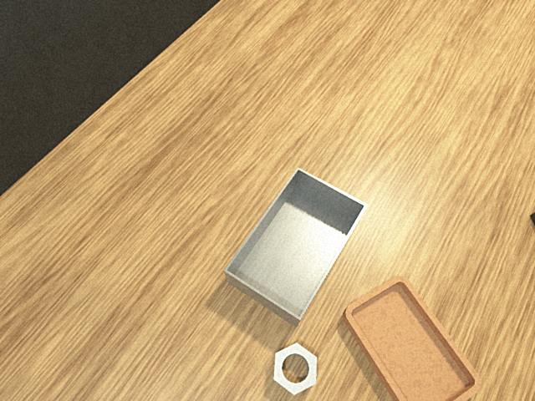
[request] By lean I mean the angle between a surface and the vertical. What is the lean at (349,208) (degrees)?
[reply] Approximately 0 deg
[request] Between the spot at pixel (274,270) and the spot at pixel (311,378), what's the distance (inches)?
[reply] Approximately 3.0 inches
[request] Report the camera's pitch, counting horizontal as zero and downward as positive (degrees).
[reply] Approximately 63 deg
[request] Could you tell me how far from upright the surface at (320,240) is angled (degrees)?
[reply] Approximately 90 deg
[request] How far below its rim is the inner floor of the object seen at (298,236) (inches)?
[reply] Approximately 1.1 inches
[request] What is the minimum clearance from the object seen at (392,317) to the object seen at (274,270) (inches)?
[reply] Approximately 0.9 inches
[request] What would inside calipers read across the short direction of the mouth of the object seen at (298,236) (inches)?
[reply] Approximately 2.1 inches
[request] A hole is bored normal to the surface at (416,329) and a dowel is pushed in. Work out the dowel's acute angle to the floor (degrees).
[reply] Approximately 90 deg
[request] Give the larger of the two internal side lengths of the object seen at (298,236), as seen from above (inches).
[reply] Approximately 3.6 inches
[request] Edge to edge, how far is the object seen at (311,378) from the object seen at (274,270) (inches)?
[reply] Approximately 0.4 inches
